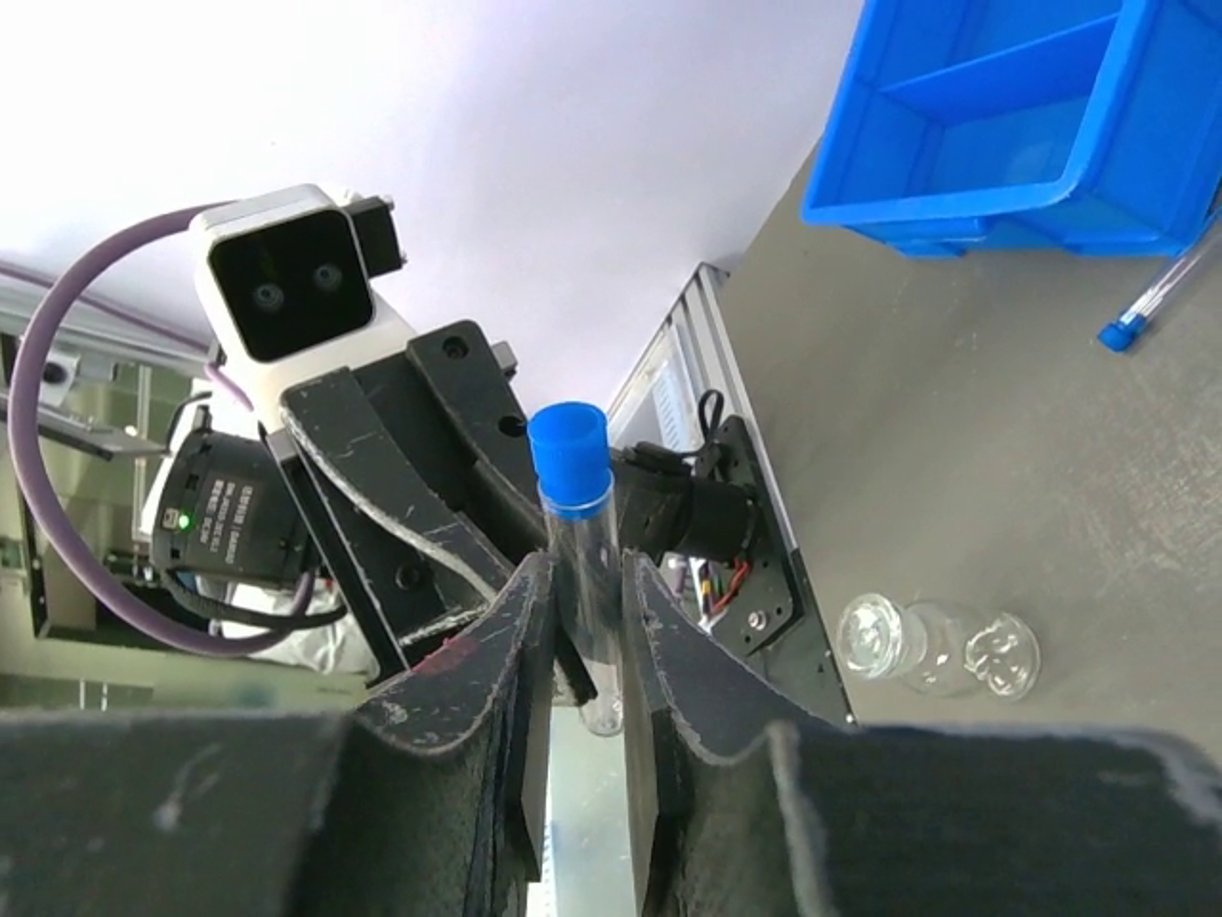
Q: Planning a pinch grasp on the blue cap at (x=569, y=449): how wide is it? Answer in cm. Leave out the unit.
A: 1.2
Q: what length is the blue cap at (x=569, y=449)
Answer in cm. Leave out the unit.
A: 1.7
